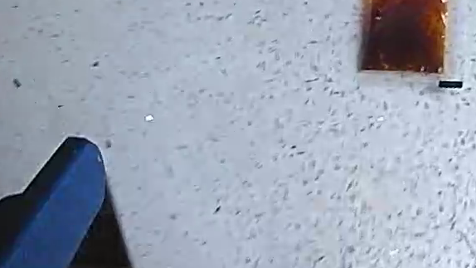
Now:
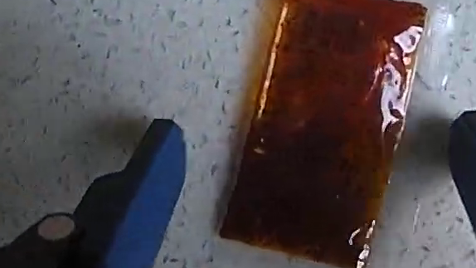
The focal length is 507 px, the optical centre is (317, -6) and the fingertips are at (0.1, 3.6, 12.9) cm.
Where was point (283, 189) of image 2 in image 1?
[393, 39]
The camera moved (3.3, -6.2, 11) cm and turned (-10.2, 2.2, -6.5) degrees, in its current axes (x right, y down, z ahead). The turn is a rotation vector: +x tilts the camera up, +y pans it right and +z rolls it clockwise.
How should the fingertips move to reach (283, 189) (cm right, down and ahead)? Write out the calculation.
In image 1: (393, 39)
Lens distortion: noticeable, but triangulation still works here
Corrected for the turn = (393, 39) rotated by (10.2, -2.2, 6.5) degrees = (373, -44)
Shift in y = -44 - 189 = -233 px
Pixels from centre = -44 - (-6) = -38 px
Depth = (focal length · move down - pixels from centre · move ahead) / shift = (507 · (-6.2) - (-38) · 11) / (-233) = (-3143.4 - (-418)) / (-233) = -2725.4 / (-233) = 11.7 cm
Right of the camera ≈ -0.8 cm
Down from the camera ≈ 4.8 cm
Offset = (right, down, depth) - fingertips = (-0.8, 4.8, 11.7) - (0.1, 3.6, 12.9) = (-0.9, 1.2, -1.2) cm
Is that point where the fingertips would close? yes
